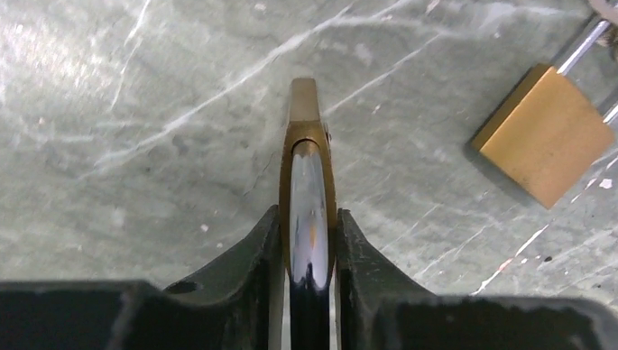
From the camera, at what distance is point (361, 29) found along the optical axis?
146mm

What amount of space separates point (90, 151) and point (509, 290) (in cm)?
22.8

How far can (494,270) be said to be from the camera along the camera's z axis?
0.705 ft

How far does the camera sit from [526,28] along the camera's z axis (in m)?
0.156

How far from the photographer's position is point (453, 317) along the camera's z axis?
33mm

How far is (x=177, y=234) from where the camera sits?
171 mm

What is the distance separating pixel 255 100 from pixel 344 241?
0.235 feet

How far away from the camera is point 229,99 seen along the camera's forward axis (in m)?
0.149

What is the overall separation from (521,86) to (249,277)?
0.473 ft

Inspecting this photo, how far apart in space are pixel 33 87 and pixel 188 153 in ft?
0.180

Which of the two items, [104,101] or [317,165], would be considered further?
[104,101]

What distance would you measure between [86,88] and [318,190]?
93 millimetres

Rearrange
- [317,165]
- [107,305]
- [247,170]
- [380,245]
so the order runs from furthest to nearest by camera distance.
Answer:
[380,245]
[247,170]
[317,165]
[107,305]

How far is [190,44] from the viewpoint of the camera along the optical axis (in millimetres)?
139

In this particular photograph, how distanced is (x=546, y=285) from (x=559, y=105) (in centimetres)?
12.6

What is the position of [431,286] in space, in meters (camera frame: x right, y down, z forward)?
(0.068, 0.061, 0.211)

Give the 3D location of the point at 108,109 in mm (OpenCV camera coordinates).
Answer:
(-72, -24, 144)

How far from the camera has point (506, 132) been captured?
161mm

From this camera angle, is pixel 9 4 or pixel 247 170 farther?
pixel 247 170

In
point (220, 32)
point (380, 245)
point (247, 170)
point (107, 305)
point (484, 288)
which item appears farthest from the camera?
point (484, 288)

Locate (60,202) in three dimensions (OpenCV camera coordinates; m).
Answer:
(-0.097, 0.011, 0.156)

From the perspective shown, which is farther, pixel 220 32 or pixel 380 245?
pixel 380 245

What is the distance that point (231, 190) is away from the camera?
0.545 ft
